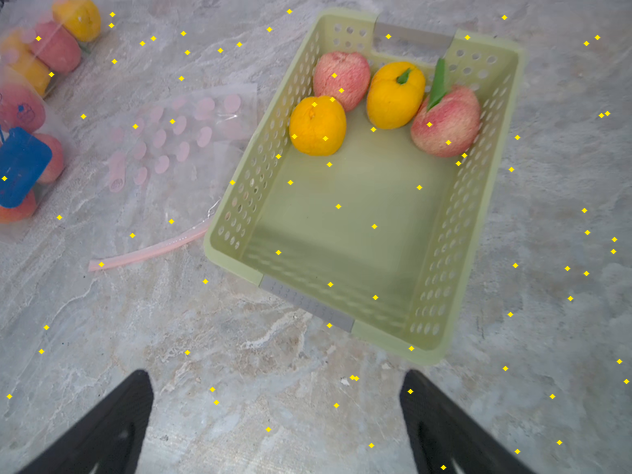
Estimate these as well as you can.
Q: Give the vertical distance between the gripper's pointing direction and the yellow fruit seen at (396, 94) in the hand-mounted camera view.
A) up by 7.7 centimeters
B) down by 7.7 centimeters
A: A
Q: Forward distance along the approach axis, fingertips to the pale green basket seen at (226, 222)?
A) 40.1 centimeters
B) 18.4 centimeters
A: B
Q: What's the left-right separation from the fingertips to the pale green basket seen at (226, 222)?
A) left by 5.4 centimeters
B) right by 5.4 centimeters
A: A
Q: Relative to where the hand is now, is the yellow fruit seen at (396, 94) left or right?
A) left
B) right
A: B
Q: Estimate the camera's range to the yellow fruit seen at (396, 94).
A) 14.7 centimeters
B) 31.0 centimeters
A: B
